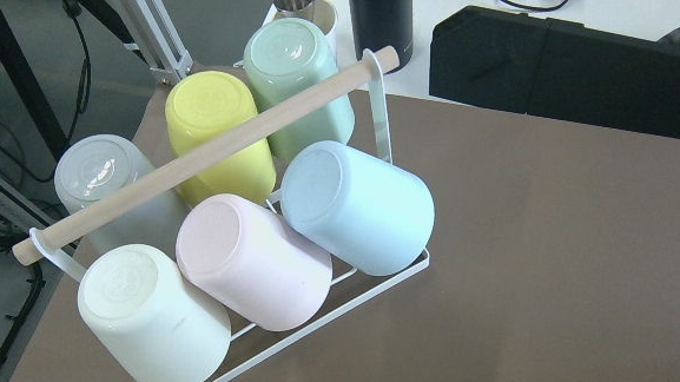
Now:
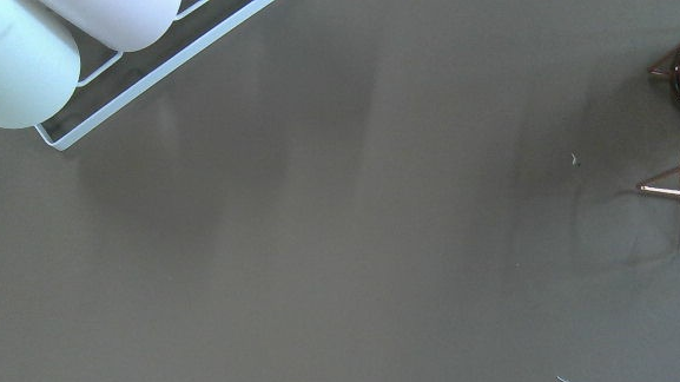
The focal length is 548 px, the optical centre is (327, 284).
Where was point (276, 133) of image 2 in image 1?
out of view
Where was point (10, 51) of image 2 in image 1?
[178, 337]
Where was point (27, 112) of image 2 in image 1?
[179, 381]
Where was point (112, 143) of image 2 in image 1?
out of view
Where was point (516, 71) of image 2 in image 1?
[647, 362]
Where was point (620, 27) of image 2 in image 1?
out of view
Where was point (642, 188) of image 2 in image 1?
out of view
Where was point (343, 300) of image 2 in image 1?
out of view
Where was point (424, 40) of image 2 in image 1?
[548, 325]
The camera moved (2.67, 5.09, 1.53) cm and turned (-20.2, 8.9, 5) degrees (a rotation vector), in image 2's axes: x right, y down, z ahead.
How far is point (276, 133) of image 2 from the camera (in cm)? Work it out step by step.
Match in image 1: out of view, so can't triangulate
Depth ≈ 41.1 cm
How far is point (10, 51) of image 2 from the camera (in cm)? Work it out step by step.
Match in image 1: (178, 337)
Lens distortion: small
Corrected for the turn = (178, 337) rotated by (20.2, -8.9, -5) degrees = (73, 156)
Parallax in y = 156 − 51 = 105 px
Pixels from centre = 156 − 284 = -128 px
Depth = (focal length × move down − pixels from centre × move ahead) ÷ parallax = (548 × 5.09 − (-128) × 1.53) ÷ 105 = (2789.32 − (-195.84)) ÷ 105 = 2985.16 ÷ 105 = 28.4 cm
